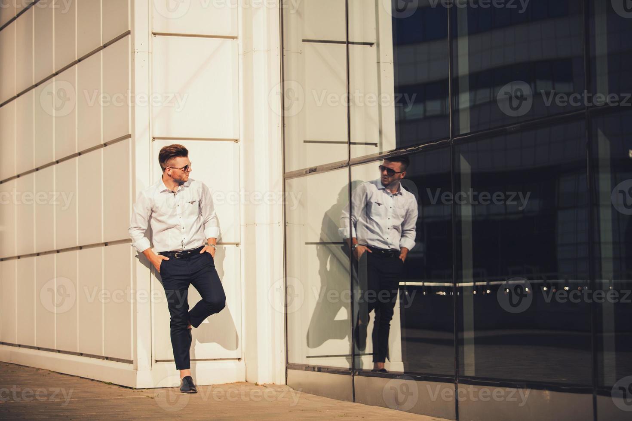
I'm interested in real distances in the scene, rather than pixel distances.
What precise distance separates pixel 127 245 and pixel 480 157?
4.25m

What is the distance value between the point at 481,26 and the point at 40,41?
739 centimetres

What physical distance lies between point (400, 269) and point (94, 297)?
4171 millimetres

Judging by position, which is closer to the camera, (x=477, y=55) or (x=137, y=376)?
(x=477, y=55)

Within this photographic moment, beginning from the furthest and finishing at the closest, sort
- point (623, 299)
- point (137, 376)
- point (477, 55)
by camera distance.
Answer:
1. point (137, 376)
2. point (477, 55)
3. point (623, 299)

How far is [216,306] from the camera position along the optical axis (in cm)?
809

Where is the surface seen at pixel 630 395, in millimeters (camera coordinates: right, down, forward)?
(1958, 1156, 5176)

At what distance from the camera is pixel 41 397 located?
26.8 ft

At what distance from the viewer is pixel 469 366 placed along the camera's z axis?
21.1 ft

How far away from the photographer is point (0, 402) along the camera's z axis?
785cm

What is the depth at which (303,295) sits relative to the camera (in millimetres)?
8664

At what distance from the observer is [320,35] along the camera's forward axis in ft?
28.2

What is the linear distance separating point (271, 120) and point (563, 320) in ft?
14.3

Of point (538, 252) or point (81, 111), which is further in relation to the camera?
point (81, 111)

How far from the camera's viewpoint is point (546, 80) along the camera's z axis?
5891 millimetres

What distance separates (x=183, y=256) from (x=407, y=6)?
3209 mm

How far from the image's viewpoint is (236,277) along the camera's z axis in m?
9.00

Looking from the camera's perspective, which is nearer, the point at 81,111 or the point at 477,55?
the point at 477,55

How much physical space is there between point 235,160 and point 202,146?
1.28ft

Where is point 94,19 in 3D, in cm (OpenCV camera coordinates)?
(-261, -226, 980)

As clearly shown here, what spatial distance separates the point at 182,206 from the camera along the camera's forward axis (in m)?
8.32

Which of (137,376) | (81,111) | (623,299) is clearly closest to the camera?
(623,299)

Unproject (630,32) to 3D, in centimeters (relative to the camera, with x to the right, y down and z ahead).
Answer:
(201, -114, 530)
